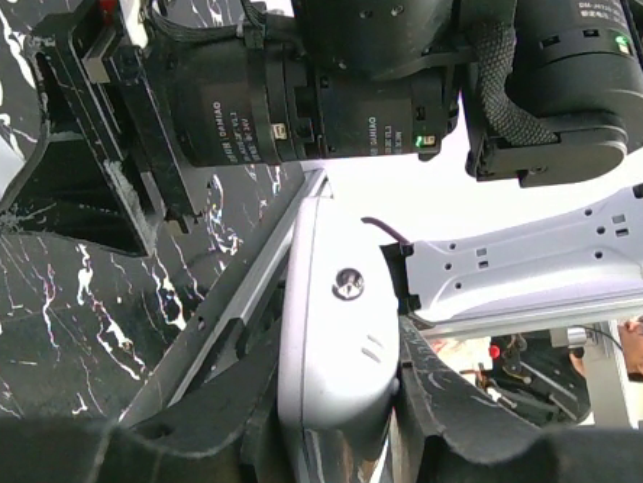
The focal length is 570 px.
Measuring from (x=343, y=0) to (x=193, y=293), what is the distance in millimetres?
306

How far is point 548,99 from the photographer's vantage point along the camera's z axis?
20.0 cm

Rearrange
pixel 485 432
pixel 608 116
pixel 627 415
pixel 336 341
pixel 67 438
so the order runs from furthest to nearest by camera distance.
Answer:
pixel 627 415
pixel 608 116
pixel 336 341
pixel 485 432
pixel 67 438

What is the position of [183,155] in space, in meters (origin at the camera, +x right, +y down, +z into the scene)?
(-0.056, -0.035, 0.233)

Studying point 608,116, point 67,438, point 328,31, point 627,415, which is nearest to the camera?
point 67,438

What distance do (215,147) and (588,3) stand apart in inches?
5.99

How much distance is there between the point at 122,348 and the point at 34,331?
0.218ft

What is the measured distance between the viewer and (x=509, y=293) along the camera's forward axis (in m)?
0.446

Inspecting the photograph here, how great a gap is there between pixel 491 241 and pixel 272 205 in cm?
25.2

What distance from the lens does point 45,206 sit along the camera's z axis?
0.259 m

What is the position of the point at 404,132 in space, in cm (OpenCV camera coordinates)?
(3.3, -4.2, 22.0)

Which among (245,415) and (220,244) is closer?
(245,415)

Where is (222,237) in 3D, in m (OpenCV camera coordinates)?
(-0.085, -0.004, 0.490)

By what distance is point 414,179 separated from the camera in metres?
0.795

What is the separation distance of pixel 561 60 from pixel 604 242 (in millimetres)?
240

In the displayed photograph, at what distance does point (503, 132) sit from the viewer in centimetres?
20.4

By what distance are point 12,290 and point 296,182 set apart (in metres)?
0.461

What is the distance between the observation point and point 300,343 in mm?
91

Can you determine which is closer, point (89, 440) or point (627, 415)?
point (89, 440)

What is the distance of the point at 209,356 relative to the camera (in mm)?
438

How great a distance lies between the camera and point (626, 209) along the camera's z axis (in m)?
0.393

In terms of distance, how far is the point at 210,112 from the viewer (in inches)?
8.66

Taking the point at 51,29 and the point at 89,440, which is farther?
the point at 51,29
